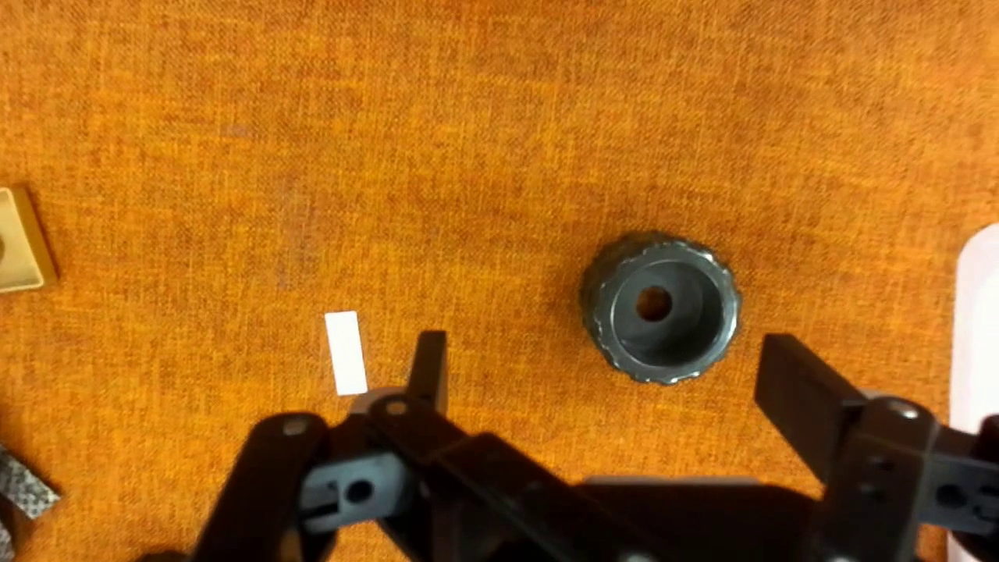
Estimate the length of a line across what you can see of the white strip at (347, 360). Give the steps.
True size ≈ 3.8 cm
Edge pixels: (340, 312), (352, 394)
Size in the image = √((352 - 340)² + (394 - 312)²) = 83 px
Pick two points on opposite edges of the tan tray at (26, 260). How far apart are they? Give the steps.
True size ≈ 3.9 cm
Edge pixels: (28, 197), (28, 289)
Size in the image = 289 - 197 = 92 px
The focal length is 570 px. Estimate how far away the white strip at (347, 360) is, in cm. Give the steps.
Depth = focal length · true size / size in the image = 570 · 3.8 / 83 = 26.1 cm
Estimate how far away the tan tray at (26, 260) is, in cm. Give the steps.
Depth = focal length · true size / size in the image = 570 · 3.9 / 92 = 24.2 cm
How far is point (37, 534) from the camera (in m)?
0.270
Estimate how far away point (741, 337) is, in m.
0.256
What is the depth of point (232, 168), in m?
0.241
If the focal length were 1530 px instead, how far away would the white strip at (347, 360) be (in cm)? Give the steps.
Depth = focal length · true size / size in the image = 1530 · 3.8 / 83 = 70.0 cm
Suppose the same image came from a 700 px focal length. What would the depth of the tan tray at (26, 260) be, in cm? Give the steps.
Depth = focal length · true size / size in the image = 700 · 3.9 / 92 = 29.7 cm
